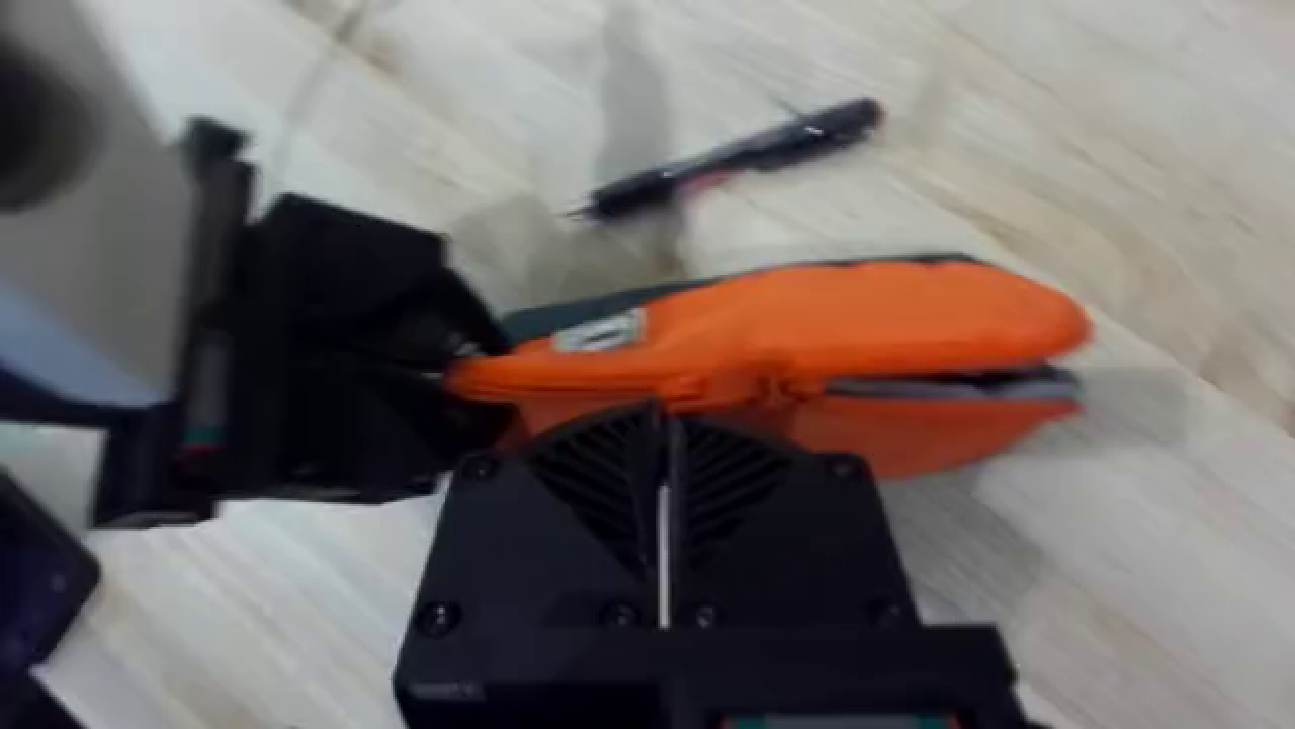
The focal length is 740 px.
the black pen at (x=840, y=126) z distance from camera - 30.6 centimetres
